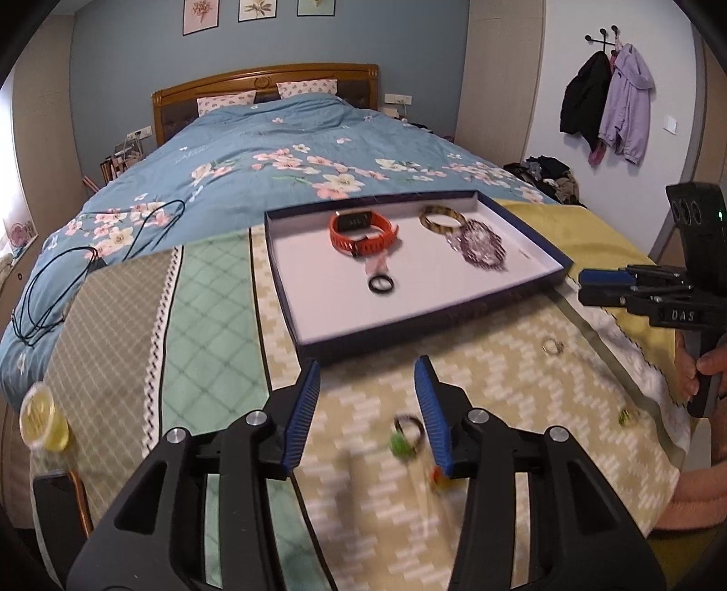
The range offset of the spot at pixel column 437, row 195 beyond the spot at pixel column 183, row 301 is 13.8 centimeters.
The spot at pixel column 183, row 301 and the spot at pixel column 426, row 514 sit about 25.0 centimeters from each other.
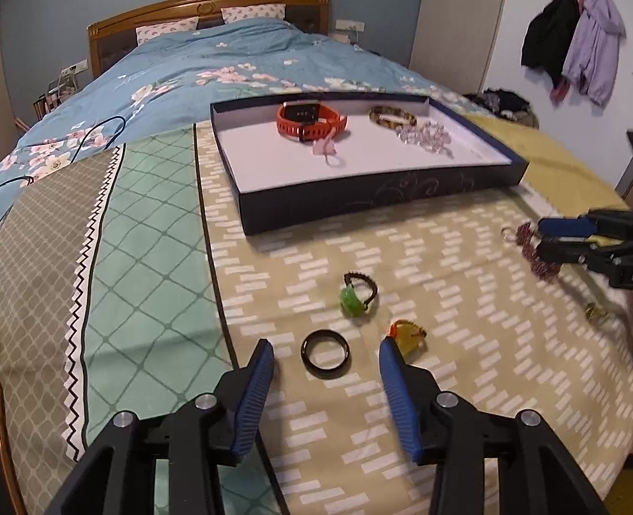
The range offset of the spot at pixel column 256, row 182 beyond the spot at pixel column 189, row 223 is 3.5 centimeters.
The spot at pixel column 380, row 414 and the spot at pixel column 282, row 200 sit about 12.6 centimeters from each other.
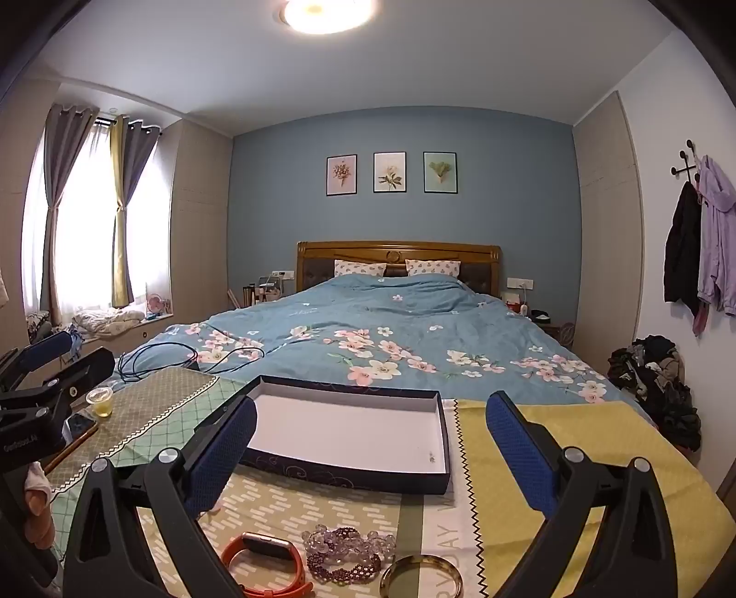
The range offset of the spot at pixel column 311, row 248 beyond the spot at pixel column 170, row 329 is 146.3 centimeters.
The spot at pixel column 345, row 256 and the spot at pixel column 147, row 274 sit about 200.3 centimeters from each other.
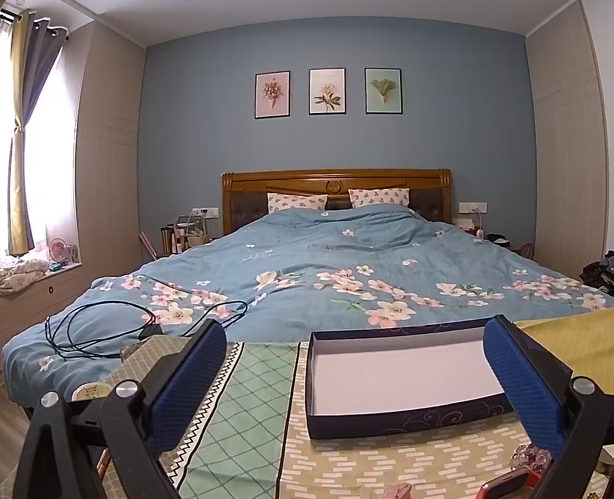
The spot at pixel column 142, row 90 and the spot at pixel column 496, row 175 sit about 335.1 centimeters from each other.
